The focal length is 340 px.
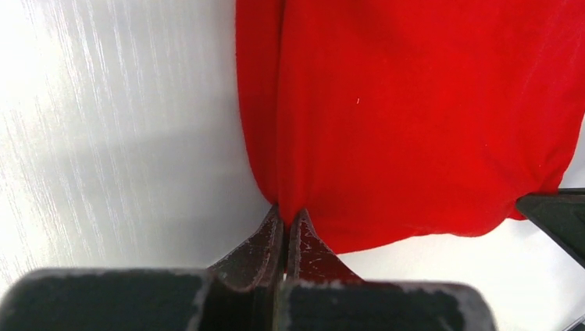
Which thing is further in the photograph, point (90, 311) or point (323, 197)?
point (323, 197)

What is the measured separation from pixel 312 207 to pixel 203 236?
0.157 ft

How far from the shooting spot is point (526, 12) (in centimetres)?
17.2

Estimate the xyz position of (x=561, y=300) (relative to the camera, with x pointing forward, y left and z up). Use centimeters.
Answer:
(40.1, -33.8, -17.0)

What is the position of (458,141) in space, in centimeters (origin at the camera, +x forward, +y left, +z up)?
(17.8, -8.9, 1.3)

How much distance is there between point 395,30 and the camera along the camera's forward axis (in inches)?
5.43

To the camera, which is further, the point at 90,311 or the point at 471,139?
the point at 471,139

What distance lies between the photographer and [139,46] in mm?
105

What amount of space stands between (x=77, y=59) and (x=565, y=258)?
467mm

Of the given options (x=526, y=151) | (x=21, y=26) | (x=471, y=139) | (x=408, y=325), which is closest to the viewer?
(x=408, y=325)

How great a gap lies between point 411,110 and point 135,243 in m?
0.130

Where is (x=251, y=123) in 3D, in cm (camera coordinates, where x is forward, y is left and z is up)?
(12.9, 1.6, 1.6)

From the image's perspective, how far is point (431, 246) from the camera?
21.9 cm

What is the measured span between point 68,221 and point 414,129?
146 millimetres

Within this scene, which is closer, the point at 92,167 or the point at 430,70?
the point at 92,167

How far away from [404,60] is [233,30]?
7.5cm

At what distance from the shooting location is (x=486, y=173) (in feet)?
0.656

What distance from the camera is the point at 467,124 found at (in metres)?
0.177

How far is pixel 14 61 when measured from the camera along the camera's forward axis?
0.093 metres

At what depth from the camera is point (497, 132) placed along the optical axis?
0.641ft

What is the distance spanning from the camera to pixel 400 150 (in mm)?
162

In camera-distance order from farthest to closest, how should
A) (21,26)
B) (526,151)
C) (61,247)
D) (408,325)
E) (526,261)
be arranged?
1. (526,261)
2. (526,151)
3. (61,247)
4. (21,26)
5. (408,325)

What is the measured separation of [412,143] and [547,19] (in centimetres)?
10.7
